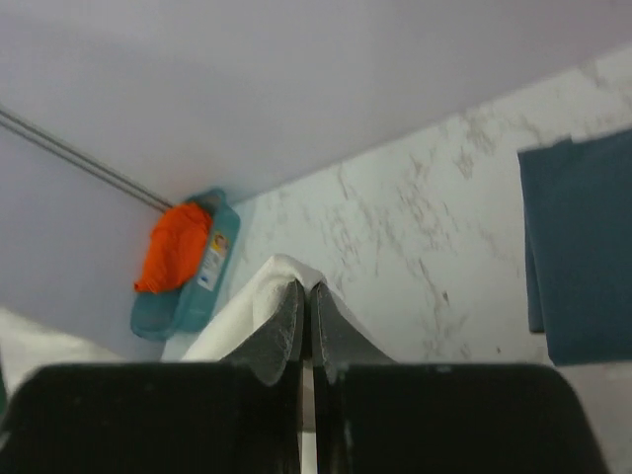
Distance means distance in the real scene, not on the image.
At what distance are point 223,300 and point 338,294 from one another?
31.9 centimetres

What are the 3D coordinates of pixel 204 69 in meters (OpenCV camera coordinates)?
(-0.181, -0.279, 0.634)

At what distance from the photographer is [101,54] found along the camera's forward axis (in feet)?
2.080

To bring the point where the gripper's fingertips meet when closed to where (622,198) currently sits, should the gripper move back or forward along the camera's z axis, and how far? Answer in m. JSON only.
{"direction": "forward", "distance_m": 0.158}

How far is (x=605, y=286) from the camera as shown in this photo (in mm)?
286

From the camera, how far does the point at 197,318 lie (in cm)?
82.5

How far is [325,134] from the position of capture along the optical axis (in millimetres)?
731

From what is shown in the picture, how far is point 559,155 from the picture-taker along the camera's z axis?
361mm

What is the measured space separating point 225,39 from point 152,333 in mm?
608

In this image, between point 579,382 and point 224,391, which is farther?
point 579,382

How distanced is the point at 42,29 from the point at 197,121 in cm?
27.0

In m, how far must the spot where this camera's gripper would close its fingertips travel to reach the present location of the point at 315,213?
0.624

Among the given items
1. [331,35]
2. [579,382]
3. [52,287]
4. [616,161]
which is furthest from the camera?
[52,287]

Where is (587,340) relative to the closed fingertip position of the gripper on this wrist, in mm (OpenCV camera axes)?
(201, 54, 130)

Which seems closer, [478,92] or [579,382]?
[579,382]

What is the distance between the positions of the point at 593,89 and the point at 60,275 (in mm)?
1020

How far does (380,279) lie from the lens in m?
0.594

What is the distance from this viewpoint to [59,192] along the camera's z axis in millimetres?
864

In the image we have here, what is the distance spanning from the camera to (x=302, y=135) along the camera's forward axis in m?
0.743

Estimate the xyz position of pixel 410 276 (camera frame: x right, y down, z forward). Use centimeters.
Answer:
(14.0, 5.7, 56.2)

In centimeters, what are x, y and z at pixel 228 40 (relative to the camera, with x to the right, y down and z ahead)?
(-13.0, -29.8, 57.9)

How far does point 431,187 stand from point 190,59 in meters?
0.438

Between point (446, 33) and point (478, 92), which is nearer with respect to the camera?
point (446, 33)

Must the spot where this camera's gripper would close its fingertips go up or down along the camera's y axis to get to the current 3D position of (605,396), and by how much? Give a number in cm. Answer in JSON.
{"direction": "down", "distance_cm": 12.9}

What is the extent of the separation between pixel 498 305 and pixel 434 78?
35.1 centimetres

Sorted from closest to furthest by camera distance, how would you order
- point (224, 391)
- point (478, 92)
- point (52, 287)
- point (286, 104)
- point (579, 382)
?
point (224, 391), point (579, 382), point (478, 92), point (286, 104), point (52, 287)

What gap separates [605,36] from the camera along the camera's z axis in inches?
19.59
